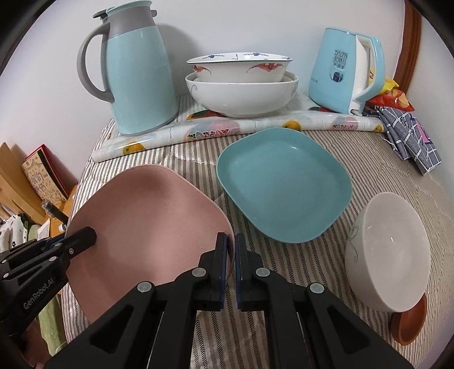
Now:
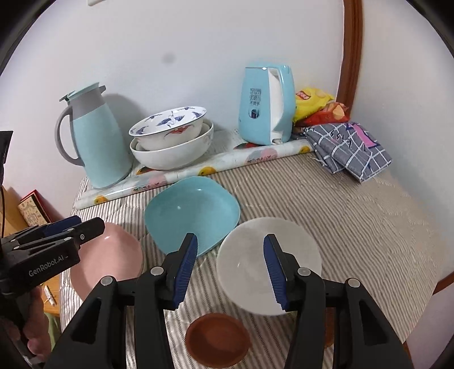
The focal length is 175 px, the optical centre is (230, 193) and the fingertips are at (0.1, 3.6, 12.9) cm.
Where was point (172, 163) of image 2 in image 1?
[250, 106]
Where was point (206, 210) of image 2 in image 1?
[304, 173]
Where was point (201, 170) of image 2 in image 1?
[285, 123]
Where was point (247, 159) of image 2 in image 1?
[333, 123]
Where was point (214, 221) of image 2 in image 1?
[318, 189]
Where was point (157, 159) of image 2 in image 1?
[234, 96]
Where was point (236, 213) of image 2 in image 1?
[348, 183]
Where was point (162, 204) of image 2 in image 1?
[242, 156]
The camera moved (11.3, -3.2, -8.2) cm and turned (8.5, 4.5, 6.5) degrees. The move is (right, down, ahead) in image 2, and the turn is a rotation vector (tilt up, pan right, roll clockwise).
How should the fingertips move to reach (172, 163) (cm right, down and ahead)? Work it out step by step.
Same point in image 1: (250, 106)
Lens distortion: too large to triangulate
Estimated depth: about 32.4 cm
Right of the camera: about -11.3 cm
Down from the camera: about -5.9 cm
Offset = (right, down, depth) - fingertips = (-11.3, -5.9, 32.4) - (0.1, 3.6, 12.9) = (-11.4, -9.5, 19.5) cm
If I closed now, would that point be between the fingertips? no
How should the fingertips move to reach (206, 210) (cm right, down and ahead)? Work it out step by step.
Same point in image 1: (304, 173)
Lens distortion: small
With the camera's turn undone = (304, 173) rotated by (-8.5, -4.5, -6.5) degrees = (287, 192)
Disparity in x = 287 - 206 = 81 px
Pixels from centre = 287 - 230 = 57 px
Depth = (focal length * move right - pixels from centre * move ahead) / disparity = (175 * 11.3 - 57 * (-8.2)) / 81 = (1977.5 - (-467.4)) / 81 = 2444.9 / 81 = 30.2 cm
Right of the camera = (x - centre x) * depth / focal length = (206 - 230) * 30.2 / 175 = -4.1 cm
Down from the camera = (y - centre y) * depth / focal length = (210 - 193) * 30.2 / 175 = 2.9 cm
Offset = (right, down, depth) - fingertips = (-4.1, 2.9, 30.2) - (0.1, 3.6, 12.9) = (-4.2, -0.7, 17.3) cm
If I closed now, would that point be between the fingertips? no
